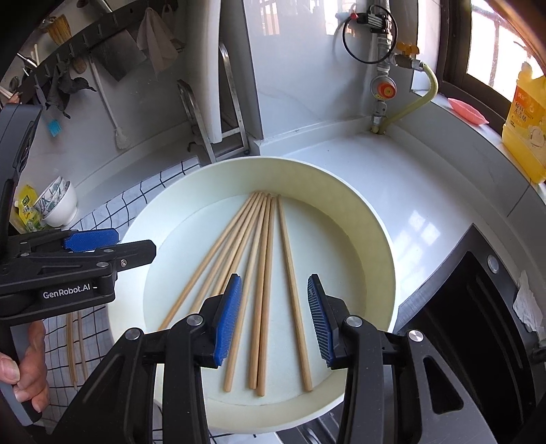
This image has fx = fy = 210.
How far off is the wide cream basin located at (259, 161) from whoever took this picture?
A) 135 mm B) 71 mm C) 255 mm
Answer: C) 255 mm
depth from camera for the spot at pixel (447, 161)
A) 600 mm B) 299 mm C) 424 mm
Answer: B) 299 mm
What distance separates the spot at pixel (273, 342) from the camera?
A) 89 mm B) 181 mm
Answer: B) 181 mm
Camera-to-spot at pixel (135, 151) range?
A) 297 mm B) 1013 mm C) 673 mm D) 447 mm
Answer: D) 447 mm
